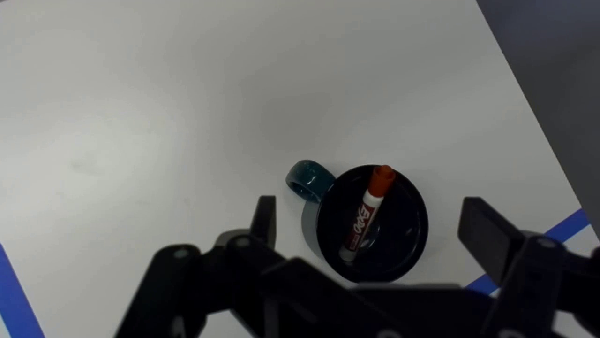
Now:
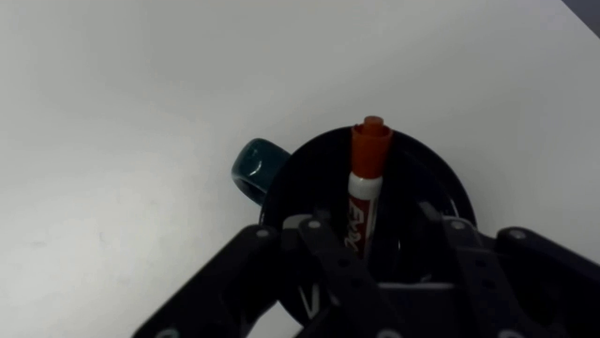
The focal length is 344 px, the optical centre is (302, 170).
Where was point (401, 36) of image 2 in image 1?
[399, 79]
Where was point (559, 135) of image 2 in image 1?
[486, 164]
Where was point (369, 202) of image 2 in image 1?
[374, 208]
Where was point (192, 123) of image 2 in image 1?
[250, 128]
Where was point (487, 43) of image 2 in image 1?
[455, 93]
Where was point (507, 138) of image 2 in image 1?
[455, 163]
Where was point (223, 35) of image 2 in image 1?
[275, 61]
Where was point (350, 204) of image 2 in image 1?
[363, 207]
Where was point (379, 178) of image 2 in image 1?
[382, 197]
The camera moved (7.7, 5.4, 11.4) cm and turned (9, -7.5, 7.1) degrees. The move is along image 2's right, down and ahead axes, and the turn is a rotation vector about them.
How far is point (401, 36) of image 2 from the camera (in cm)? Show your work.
Match in image 1: (399, 79)
Lens distortion: small
Without the rotation = (399, 79) rotated by (-9, 7.5, -7.1) degrees = (437, 118)
Shift in y = 118 - 36 = 82 px
Pixels from centre = 118 - 170 = -52 px
Depth = (focal length · move down - pixels from centre · move ahead) / shift = (344 · 5.4 - (-52) · 11.4) / 82 = (1857.6 - (-592.8)) / 82 = 2450.4 / 82 = 29.9 cm
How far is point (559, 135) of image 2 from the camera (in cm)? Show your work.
Match in image 1: (486, 164)
Lens distortion: small
Without the rotation = (486, 164) rotated by (-9, 7.5, -7.1) degrees = (551, 192)
Shift in y = 192 - 135 = 57 px
Pixels from centre = 192 - 170 = 22 px
Depth = (focal length · move down - pixels from centre · move ahead) / shift = (344 · 5.4 - 22 · 11.4) / 57 = (1857.6 - 250.8) / 57 = 1606.8 / 57 = 28.2 cm
